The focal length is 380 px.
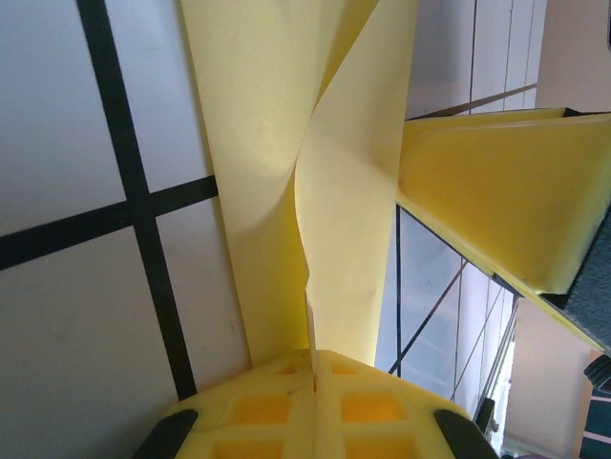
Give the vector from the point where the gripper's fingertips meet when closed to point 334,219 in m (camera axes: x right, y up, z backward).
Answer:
(0.007, 0.037, -0.004)

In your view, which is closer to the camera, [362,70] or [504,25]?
[362,70]

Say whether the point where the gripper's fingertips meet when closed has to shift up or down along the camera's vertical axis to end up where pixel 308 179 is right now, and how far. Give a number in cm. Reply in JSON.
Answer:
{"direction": "up", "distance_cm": 4.6}

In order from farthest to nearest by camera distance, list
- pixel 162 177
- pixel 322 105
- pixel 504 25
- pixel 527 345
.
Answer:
pixel 527 345, pixel 504 25, pixel 322 105, pixel 162 177

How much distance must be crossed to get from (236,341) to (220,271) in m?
0.017

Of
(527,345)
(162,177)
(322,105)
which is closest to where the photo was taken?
(162,177)

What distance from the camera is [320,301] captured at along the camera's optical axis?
10.0 centimetres

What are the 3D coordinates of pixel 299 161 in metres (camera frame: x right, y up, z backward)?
(-0.001, 0.016, -0.085)

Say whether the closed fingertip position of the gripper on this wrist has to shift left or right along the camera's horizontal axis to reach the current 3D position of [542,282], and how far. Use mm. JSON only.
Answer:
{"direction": "right", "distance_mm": 44}

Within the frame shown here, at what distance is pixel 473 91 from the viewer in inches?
8.16

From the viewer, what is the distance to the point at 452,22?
0.166 metres

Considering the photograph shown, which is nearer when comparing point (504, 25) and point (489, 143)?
point (489, 143)

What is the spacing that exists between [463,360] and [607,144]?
0.266 metres

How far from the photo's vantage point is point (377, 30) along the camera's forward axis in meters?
0.097

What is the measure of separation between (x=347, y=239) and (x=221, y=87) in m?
0.053

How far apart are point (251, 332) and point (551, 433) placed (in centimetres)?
75.7

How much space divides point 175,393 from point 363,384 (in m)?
0.036

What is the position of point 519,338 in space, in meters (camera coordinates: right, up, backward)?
(0.347, -0.170, -0.601)

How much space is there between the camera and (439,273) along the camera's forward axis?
202 millimetres

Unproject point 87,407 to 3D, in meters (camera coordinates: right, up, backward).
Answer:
(-0.033, -0.027, -0.057)

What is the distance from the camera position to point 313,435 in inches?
2.30

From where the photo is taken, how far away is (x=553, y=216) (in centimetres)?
6.9

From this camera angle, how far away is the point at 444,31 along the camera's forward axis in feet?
0.524

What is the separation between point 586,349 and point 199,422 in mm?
665

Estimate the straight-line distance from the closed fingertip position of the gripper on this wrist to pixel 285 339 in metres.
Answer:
0.009

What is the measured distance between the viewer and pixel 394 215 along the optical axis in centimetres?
14.2
